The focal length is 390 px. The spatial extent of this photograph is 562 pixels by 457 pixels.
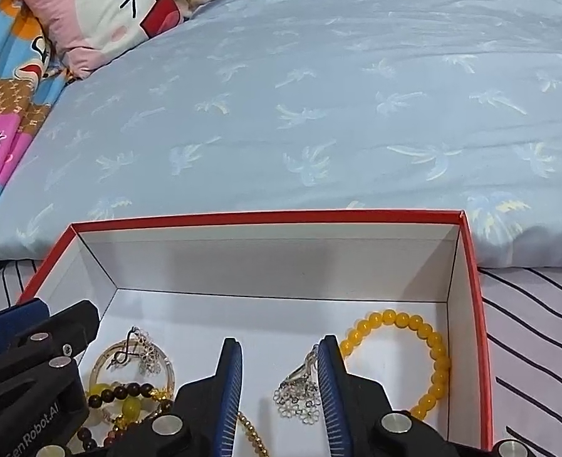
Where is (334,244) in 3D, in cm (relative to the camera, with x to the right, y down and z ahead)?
(2.6, 0.8, 18.5)

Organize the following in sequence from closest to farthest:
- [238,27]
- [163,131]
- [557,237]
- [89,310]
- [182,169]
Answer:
1. [89,310]
2. [557,237]
3. [182,169]
4. [163,131]
5. [238,27]

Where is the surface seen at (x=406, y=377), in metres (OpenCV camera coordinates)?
(0.061, 0.071, 0.171)

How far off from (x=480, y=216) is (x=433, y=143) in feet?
0.26

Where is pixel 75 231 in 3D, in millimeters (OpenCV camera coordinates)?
(-131, 0, 225)

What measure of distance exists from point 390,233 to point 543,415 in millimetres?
117

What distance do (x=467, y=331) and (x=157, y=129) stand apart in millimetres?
326

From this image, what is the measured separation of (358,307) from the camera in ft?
0.68

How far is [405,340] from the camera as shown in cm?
18.5

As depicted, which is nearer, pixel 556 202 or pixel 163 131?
pixel 556 202

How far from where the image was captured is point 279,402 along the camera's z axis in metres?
0.18

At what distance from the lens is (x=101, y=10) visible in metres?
0.64

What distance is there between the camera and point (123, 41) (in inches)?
27.27

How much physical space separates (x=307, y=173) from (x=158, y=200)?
0.11 meters

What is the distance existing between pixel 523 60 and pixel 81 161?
1.602 feet

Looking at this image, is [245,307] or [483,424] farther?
[245,307]

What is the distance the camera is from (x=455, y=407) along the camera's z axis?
0.453 ft

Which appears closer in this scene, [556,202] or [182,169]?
[556,202]

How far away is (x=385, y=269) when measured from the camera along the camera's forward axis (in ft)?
0.62

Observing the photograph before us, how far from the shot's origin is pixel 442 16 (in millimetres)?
505

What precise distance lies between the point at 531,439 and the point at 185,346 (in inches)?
7.52

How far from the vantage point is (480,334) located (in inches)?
4.57

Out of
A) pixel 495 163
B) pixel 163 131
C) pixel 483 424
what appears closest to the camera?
pixel 483 424
